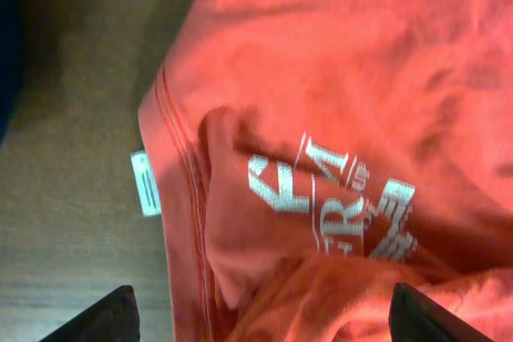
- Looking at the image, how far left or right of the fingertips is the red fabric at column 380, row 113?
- 6.0cm right
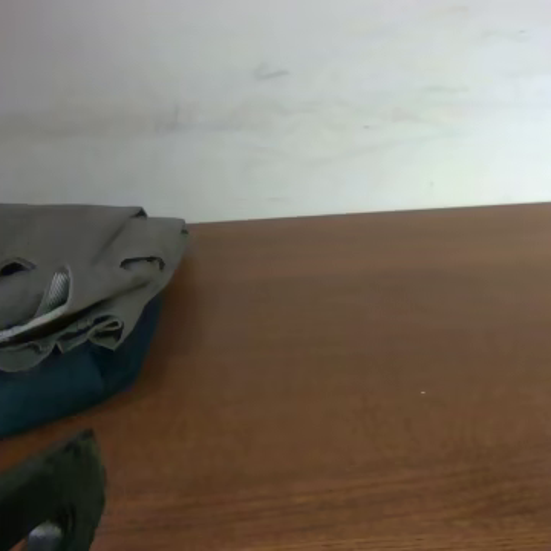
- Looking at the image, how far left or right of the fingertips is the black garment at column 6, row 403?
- 20.7cm left
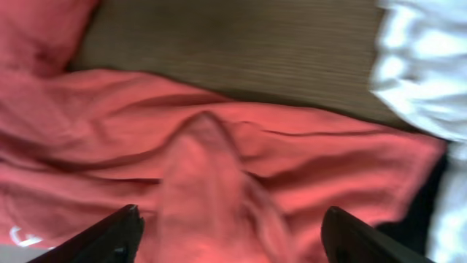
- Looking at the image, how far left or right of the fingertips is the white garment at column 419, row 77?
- 14.1cm right
